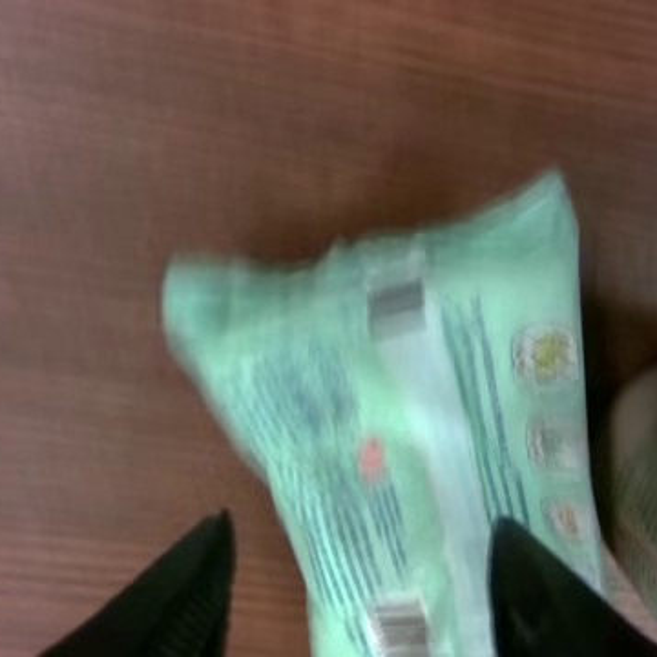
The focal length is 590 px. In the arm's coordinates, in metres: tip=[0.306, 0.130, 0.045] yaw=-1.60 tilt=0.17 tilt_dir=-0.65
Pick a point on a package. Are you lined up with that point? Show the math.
Package: pixel (385, 362)
Where the gripper would land: (347, 451)
Gap right in the picture ≈ 0.007 m
Gap up in the picture ≈ 0.020 m
Picture right, in the arm's axes = (cos(yaw), sin(yaw)) = (cos(-1.60), sin(-1.60)) = (-0.029, -1.000)
Picture up, in the arm's axes = (-sin(yaw), cos(yaw)) = (1.000, -0.029)
Move = gap right × picture right + gap up × picture up = 0.007 × (-0.029, -1.000) + 0.020 × (1.000, -0.029) = (0.020, -0.008) m
Target = tip + move = (0.306, 0.130) + (0.020, -0.008) = (0.326, 0.122) m
Distance to move = √(0.020² + (-0.008)²) = 0.022 m
Lined up (within 0.02 m)? 0.022 ≥ 0.02, so no
